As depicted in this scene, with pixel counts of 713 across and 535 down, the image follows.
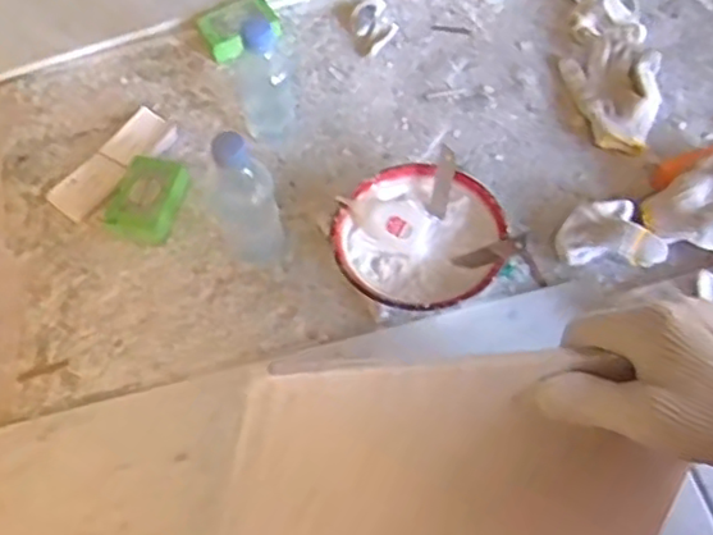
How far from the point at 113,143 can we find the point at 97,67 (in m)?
0.157

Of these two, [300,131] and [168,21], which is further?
[168,21]

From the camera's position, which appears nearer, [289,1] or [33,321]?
[33,321]

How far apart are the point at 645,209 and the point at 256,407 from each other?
0.615 metres

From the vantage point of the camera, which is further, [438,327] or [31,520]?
[438,327]

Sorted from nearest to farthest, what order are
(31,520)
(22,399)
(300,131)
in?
(31,520) → (22,399) → (300,131)

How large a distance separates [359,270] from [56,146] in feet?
1.375

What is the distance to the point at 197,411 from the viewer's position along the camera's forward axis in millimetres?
721

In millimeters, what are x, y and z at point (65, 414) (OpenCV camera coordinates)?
(-273, 138, 734)

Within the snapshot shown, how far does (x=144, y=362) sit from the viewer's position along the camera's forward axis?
0.767 metres

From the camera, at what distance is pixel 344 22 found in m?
1.025

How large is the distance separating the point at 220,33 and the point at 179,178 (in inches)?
8.64

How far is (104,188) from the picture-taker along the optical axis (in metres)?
0.879

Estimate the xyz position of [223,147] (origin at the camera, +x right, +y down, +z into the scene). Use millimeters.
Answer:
(-121, -109, 701)

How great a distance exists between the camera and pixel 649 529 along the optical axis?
47.8 centimetres

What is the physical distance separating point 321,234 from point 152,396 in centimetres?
23.8

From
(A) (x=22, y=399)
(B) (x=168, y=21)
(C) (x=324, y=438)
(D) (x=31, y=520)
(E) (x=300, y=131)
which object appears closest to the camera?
(C) (x=324, y=438)

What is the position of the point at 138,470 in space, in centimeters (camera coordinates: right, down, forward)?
(-19.5, 18.2, 69.7)

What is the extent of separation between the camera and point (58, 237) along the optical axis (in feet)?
2.798

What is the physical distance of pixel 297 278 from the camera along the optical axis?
0.804 meters

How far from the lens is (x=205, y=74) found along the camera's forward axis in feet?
3.236

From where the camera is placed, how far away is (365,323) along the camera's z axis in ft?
2.556

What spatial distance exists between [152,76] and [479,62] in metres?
0.417
